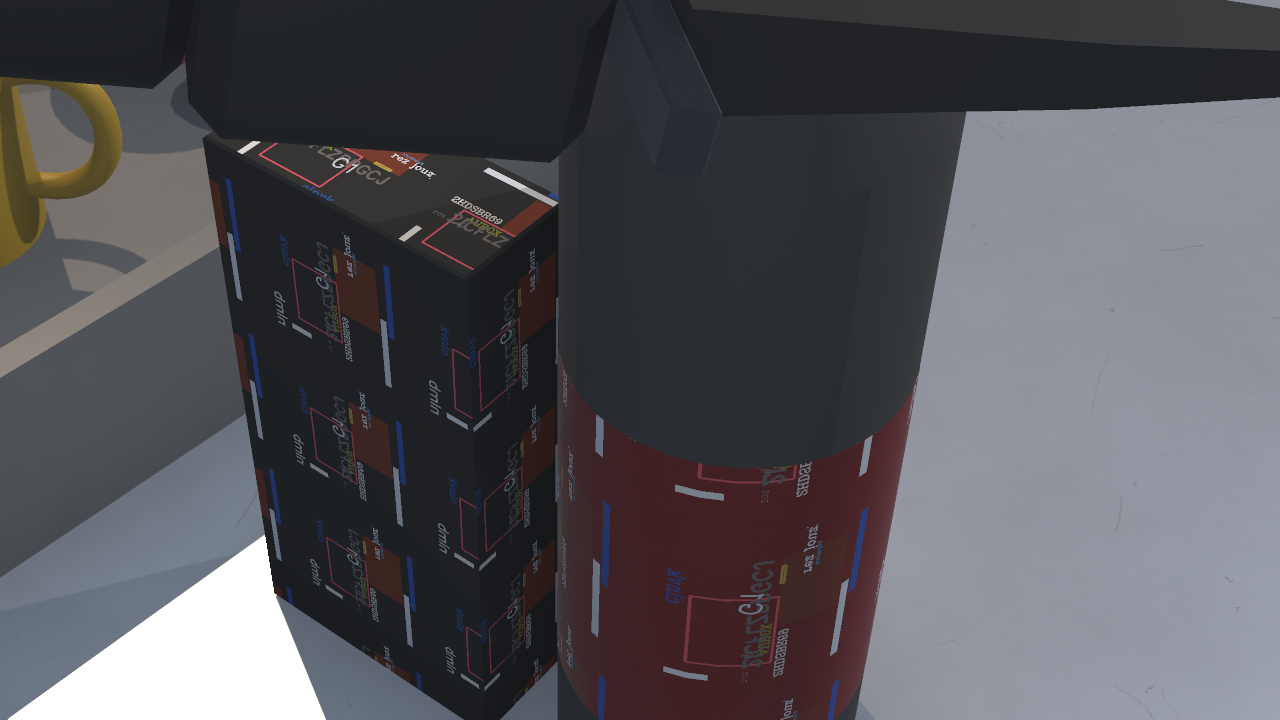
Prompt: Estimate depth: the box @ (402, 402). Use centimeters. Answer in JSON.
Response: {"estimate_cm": 48.7}

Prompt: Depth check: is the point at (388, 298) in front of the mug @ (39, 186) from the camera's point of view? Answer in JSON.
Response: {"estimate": true}

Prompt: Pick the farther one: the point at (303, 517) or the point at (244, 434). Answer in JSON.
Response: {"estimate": "point at (244, 434)"}

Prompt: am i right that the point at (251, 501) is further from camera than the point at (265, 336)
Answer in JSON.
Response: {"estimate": true}

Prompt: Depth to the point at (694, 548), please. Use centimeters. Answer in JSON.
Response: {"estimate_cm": 45.2}

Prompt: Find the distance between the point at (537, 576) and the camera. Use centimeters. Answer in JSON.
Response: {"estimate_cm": 54.3}

